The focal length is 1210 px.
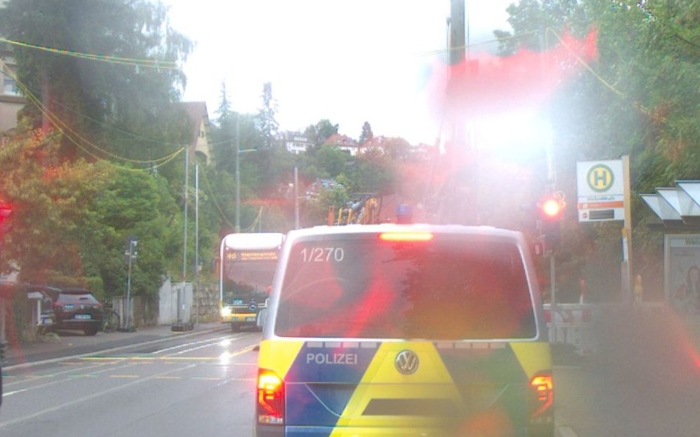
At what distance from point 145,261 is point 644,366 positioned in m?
27.8

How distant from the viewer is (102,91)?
45.9 metres

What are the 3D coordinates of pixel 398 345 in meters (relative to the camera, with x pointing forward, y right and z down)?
(6.94, 0.28, 0.69)

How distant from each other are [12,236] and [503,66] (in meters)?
31.5

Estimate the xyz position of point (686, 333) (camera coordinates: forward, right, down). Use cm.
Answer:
(1892, 529, 172)

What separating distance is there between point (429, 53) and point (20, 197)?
35.5ft

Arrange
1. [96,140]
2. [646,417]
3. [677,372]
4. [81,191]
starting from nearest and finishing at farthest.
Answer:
[646,417], [677,372], [81,191], [96,140]

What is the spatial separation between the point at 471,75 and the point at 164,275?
19.5 meters

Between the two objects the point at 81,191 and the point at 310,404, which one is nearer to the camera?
the point at 310,404

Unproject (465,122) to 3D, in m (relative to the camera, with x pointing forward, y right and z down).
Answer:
(58.54, 5.54, -4.39)

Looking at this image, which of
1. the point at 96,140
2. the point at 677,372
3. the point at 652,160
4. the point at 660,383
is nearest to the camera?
the point at 660,383

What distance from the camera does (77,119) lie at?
45691mm

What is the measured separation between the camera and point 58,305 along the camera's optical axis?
3619cm

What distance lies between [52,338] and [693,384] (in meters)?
19.6

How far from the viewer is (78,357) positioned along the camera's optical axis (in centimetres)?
2716

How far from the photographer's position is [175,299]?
48.8 m

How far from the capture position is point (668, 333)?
18806mm

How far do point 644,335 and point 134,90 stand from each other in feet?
108

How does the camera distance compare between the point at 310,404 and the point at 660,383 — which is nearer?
the point at 310,404

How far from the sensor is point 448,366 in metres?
6.94

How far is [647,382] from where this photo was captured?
1831cm

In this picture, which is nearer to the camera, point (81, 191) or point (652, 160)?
point (652, 160)

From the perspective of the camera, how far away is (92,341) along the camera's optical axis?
110ft
